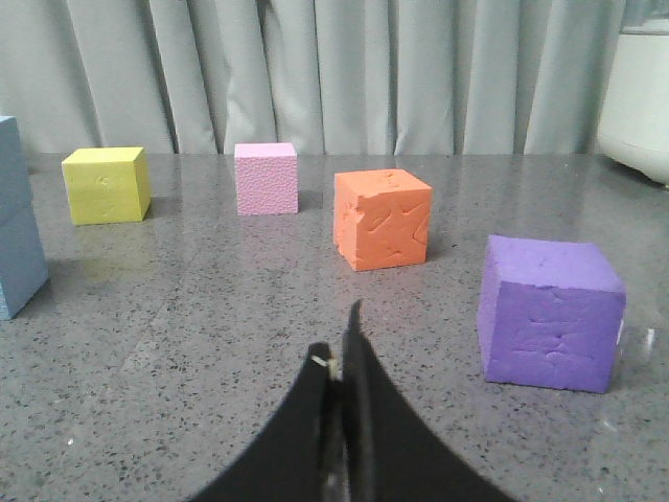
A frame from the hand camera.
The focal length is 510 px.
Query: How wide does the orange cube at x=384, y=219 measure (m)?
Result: 0.08
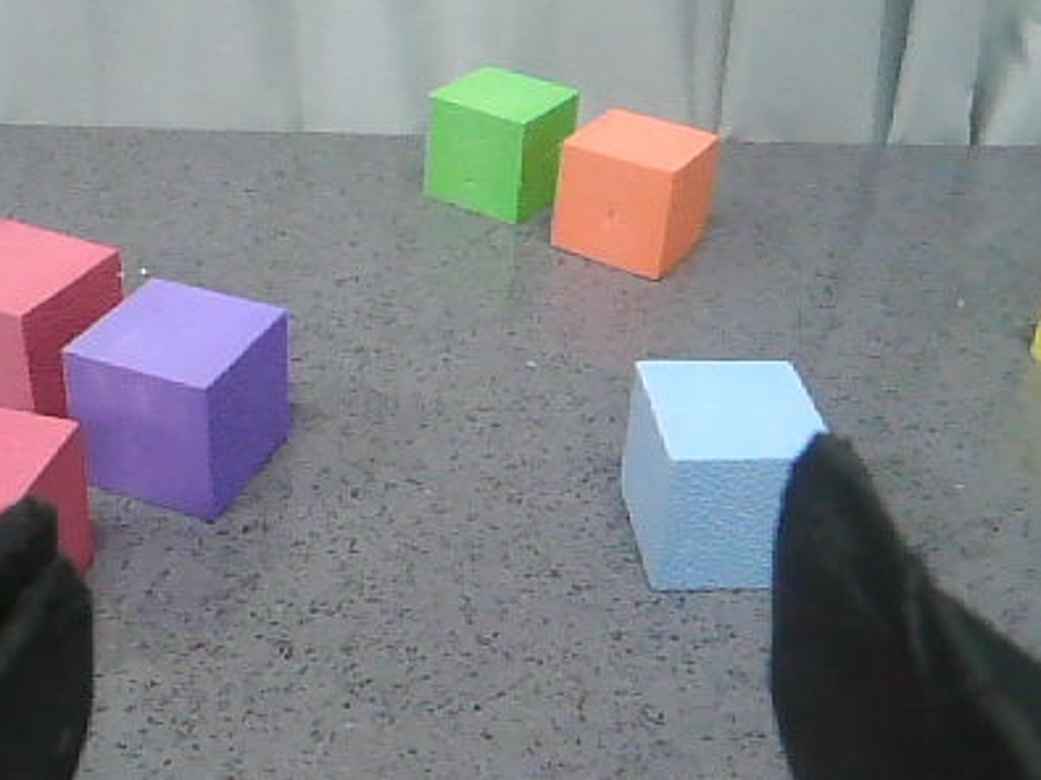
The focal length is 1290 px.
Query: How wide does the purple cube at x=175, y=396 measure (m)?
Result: 0.09
